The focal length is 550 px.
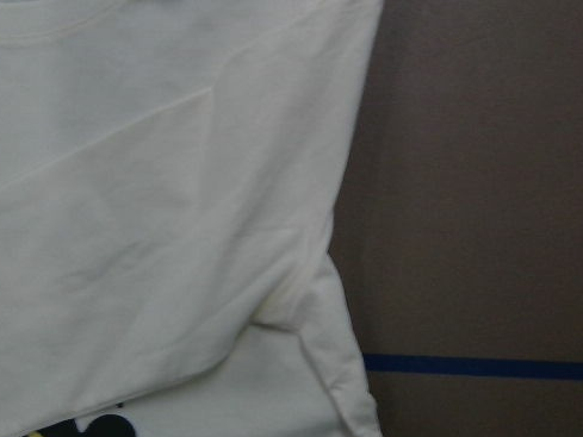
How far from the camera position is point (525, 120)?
31.4 cm

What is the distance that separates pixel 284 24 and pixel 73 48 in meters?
0.13

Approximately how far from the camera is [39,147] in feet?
1.08

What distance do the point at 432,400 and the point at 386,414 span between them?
0.088 ft

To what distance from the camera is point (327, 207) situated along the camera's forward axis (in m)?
0.31

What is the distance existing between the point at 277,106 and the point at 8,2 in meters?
0.18

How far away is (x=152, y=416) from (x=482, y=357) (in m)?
0.19

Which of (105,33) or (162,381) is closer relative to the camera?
(162,381)

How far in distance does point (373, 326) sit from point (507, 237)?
0.299 feet

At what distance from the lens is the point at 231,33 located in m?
0.33

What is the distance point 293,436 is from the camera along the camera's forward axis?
12.13 inches

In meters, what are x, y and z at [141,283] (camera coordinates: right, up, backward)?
(-0.086, -0.038, -0.317)

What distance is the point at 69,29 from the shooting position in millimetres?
332

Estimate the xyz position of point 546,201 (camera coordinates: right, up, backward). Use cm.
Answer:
(14.4, 0.9, -31.2)

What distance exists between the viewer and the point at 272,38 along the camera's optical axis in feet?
1.06

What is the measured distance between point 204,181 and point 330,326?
11.1cm

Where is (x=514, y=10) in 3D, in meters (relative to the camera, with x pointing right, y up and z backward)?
(0.128, 0.120, -0.317)

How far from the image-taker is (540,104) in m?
0.31

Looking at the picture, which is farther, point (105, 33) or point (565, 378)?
point (105, 33)

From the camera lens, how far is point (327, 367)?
30.6 centimetres
